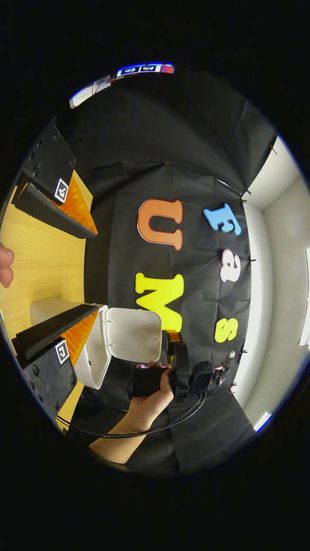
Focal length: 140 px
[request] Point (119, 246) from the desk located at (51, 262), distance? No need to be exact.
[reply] approx 387 mm
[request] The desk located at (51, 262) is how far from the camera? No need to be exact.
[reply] Roughly 361 mm from the viewpoint.
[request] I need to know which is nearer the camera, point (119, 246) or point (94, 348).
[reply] That's point (94, 348).
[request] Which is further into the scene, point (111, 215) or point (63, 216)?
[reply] Point (111, 215) is the farther one.
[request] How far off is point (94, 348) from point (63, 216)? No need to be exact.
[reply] Roughly 446 mm.
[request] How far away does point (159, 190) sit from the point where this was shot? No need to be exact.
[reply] Roughly 671 mm from the viewpoint.
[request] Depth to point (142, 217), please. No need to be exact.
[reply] Point (142, 217) sits about 676 mm away.
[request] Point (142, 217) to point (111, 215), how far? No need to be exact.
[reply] About 188 mm, straight-line.
